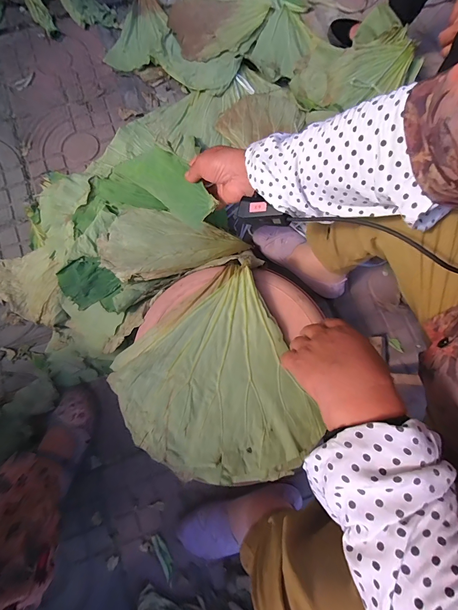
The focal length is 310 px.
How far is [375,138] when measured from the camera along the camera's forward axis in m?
0.292

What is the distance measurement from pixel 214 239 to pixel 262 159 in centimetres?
34.1

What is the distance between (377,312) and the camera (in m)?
0.758

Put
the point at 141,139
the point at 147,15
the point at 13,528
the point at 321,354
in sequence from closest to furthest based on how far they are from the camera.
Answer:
the point at 321,354, the point at 13,528, the point at 141,139, the point at 147,15

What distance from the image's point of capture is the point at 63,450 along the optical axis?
62.2cm

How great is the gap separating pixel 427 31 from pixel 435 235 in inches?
45.18

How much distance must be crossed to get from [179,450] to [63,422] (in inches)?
11.98

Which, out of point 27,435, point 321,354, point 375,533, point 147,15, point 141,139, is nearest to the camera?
point 375,533

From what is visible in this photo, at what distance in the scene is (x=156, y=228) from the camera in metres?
0.705

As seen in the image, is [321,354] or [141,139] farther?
[141,139]

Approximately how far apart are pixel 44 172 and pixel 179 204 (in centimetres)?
50.2

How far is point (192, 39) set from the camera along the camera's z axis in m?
0.876

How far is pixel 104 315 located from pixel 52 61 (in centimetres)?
82.1

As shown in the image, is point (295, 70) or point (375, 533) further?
point (295, 70)

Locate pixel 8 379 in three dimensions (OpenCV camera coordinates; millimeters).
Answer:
(-507, 172, 717)

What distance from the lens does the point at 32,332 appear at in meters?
0.739

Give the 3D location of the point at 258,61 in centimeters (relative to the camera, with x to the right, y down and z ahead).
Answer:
(8.5, -69.6, 89.0)

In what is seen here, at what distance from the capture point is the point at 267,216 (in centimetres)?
40.7

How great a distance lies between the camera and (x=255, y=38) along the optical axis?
89.7cm

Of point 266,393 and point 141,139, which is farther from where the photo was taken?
point 141,139

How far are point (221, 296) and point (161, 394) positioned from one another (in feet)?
0.635

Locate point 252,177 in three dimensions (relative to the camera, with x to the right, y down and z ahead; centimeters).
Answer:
(3.0, -16.1, 39.4)

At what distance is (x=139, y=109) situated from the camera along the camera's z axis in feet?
2.903
